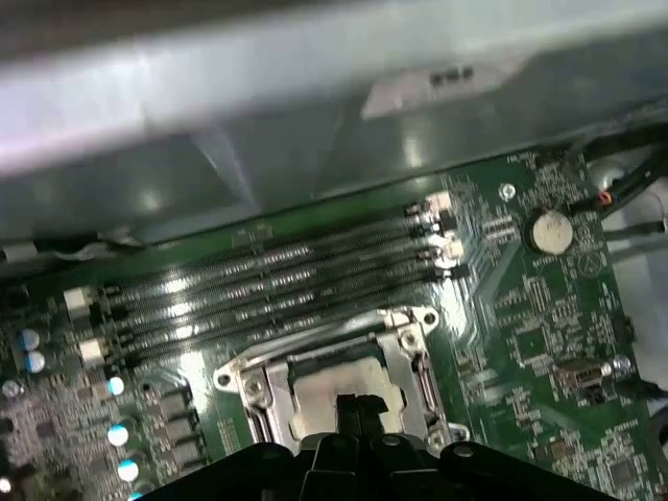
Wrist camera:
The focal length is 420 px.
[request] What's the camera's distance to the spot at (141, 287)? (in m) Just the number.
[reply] 0.171
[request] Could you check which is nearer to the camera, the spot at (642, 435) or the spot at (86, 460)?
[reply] spot at (86, 460)
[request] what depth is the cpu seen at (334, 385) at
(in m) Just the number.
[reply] 0.175
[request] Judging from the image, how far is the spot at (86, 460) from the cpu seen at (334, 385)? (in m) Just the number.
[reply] 0.108
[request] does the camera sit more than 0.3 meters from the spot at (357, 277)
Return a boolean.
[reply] False
